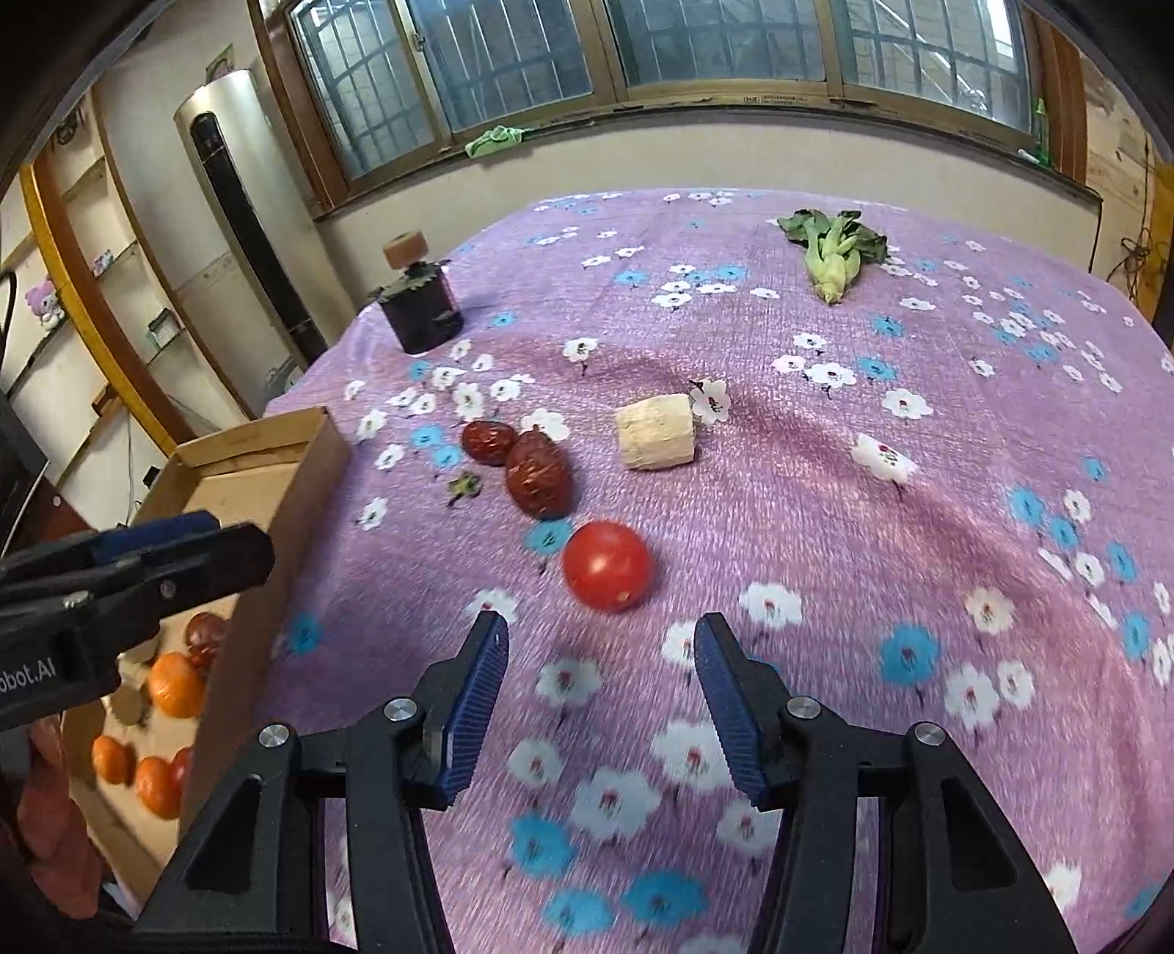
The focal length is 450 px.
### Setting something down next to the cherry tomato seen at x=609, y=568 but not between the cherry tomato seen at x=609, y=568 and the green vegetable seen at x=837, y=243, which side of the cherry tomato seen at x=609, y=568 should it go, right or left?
left

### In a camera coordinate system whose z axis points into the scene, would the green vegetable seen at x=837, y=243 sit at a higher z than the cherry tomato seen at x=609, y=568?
yes

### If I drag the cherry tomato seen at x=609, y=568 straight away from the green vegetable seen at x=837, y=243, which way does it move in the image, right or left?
left

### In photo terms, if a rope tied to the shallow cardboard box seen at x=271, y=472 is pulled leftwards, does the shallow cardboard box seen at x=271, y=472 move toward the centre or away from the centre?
away from the centre

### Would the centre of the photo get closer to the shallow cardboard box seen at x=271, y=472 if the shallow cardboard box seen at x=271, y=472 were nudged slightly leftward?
no

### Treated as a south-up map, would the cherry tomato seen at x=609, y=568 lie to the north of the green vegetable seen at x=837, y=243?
yes

